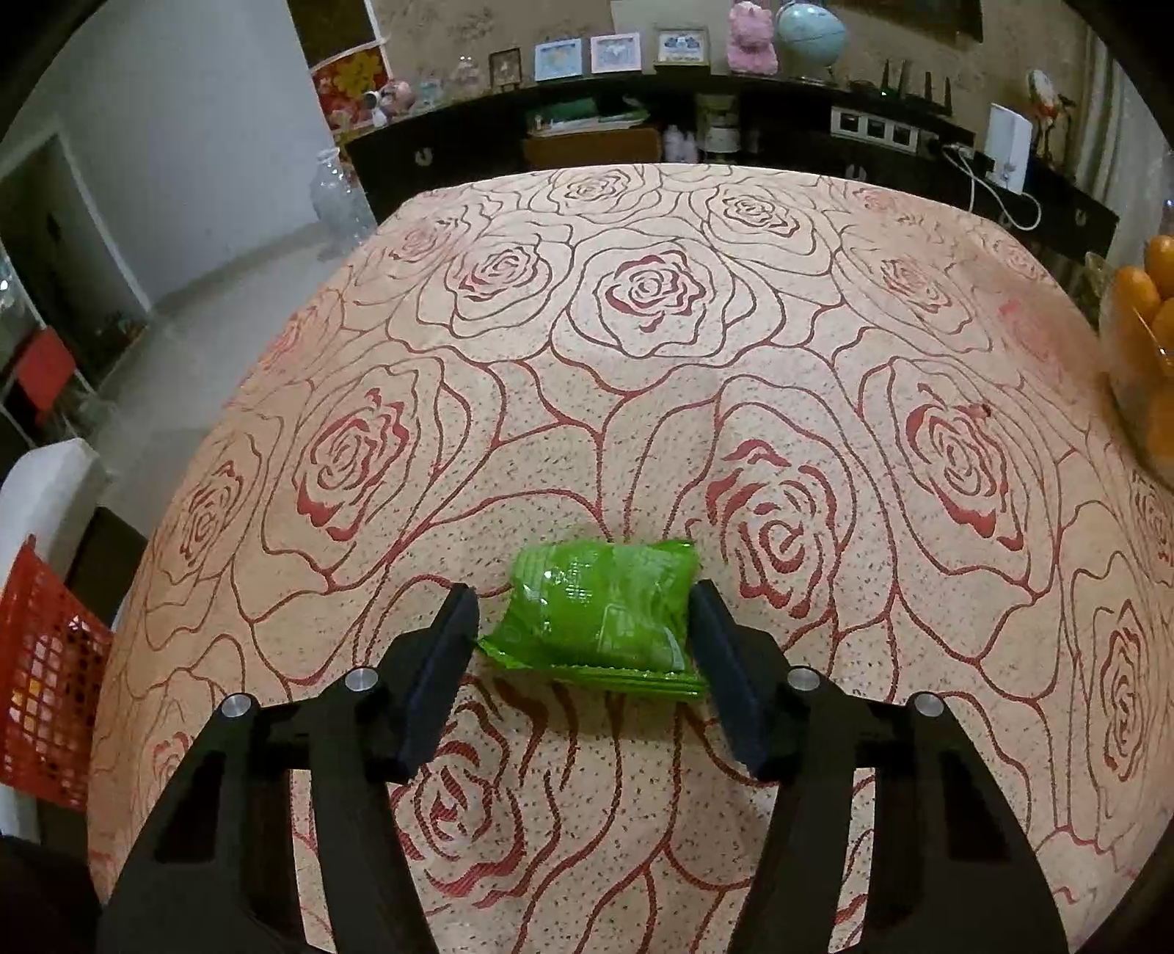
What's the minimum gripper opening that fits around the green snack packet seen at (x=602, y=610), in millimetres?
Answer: The green snack packet seen at (x=602, y=610): about 45 millimetres.
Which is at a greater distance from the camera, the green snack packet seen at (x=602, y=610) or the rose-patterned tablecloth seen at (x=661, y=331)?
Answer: Looks like the rose-patterned tablecloth.
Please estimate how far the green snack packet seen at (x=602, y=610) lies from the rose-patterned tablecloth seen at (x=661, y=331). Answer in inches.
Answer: About 5.5 inches, straight-line.
